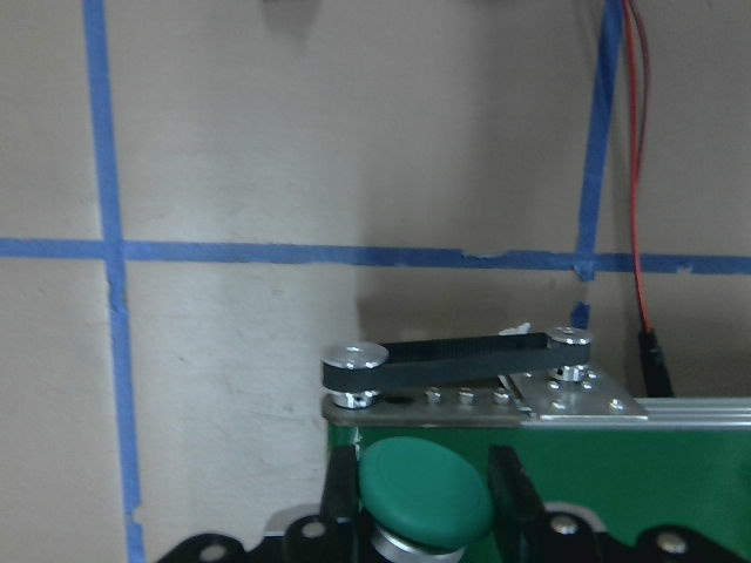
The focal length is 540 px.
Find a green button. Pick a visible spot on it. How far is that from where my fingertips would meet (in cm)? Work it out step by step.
Where the fingertips would meet: at (420, 478), depth ≈ 16.0 cm
Green button: at (420, 489), depth ≈ 13.8 cm
Forward = object depth − fingertip depth = 13.8 − 16.0 = -2.2 cm
Right of the fingertips ≈ -0.2 cm
Down from the fingertips ≈ -0.5 cm
Total distance = √(forward² + right² + down²) = √((-2.2)² + (-0.2)² + (-0.5)²) = 2.3 cm
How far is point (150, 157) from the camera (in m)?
0.246
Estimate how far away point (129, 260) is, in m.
0.259
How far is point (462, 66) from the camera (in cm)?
23.8
